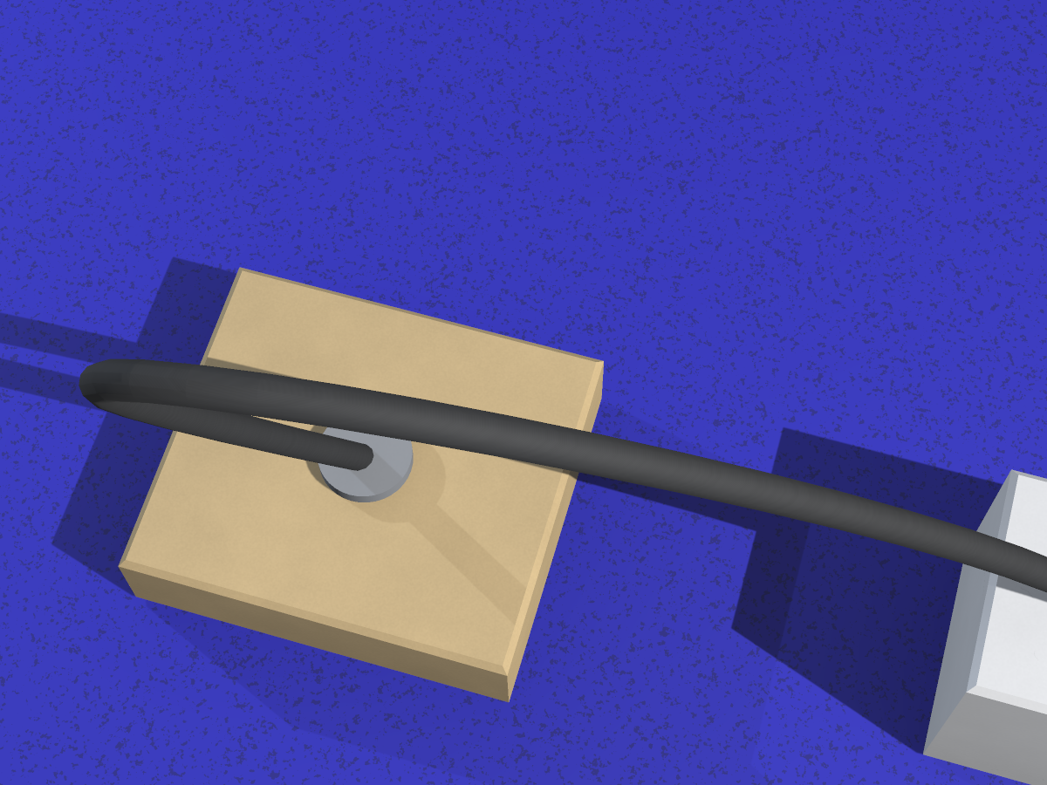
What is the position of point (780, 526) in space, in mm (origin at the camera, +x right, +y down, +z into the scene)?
(83, 43, 620)

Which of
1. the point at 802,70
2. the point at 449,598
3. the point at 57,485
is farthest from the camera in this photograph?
the point at 802,70

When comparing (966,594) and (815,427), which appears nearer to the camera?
(966,594)

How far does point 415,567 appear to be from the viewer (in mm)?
581

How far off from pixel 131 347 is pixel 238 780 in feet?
0.507

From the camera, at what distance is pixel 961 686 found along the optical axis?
21.15 inches

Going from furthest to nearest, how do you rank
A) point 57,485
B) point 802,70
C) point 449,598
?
point 802,70
point 57,485
point 449,598

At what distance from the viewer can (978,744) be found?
56.2 cm

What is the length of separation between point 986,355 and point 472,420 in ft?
1.017

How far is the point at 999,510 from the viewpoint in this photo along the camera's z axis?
0.556m

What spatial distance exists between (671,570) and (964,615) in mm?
94

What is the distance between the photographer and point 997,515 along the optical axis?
1.826ft

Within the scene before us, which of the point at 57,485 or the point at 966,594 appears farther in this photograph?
the point at 57,485

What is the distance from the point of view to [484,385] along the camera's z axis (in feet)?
1.992

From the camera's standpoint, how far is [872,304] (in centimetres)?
65.4

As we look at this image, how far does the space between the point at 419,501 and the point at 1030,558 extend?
0.629 feet

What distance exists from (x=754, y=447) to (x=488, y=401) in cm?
9.2

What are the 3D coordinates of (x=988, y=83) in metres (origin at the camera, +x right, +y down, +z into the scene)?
(0.167, -0.111, 0.692)

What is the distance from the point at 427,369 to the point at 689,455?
21.1 cm

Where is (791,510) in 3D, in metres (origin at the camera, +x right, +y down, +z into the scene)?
(0.059, 0.026, 0.427)

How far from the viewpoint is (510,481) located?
0.593 metres

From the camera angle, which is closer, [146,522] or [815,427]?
[146,522]

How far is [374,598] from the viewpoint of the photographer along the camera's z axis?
57.7 centimetres
